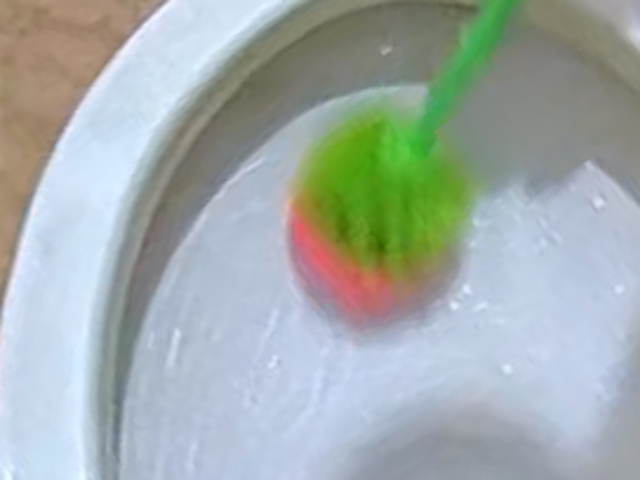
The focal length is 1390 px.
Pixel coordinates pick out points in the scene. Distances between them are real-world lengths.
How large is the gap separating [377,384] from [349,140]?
120mm

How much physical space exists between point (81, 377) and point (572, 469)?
234 mm

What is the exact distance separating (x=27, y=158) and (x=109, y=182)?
46.2 centimetres

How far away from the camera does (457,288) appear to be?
0.671 m

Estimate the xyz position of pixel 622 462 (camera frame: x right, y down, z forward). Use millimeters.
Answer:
(140, 103, 642)

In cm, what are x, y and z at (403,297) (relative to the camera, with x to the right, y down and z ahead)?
(4.0, 2.8, 67.0)

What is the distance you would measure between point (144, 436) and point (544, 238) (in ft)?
0.685

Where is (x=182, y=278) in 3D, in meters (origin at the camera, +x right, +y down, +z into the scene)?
(-0.063, 0.017, 0.650)

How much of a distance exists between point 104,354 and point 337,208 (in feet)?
0.418

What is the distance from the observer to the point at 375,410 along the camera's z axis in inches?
26.09

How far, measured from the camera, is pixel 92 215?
0.571 metres

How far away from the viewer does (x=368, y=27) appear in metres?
0.637

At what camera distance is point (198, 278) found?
2.146 feet

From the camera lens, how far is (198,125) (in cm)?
60.6

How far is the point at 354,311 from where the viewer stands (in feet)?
2.198

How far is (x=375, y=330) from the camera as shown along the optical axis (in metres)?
0.670

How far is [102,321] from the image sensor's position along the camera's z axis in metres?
0.569
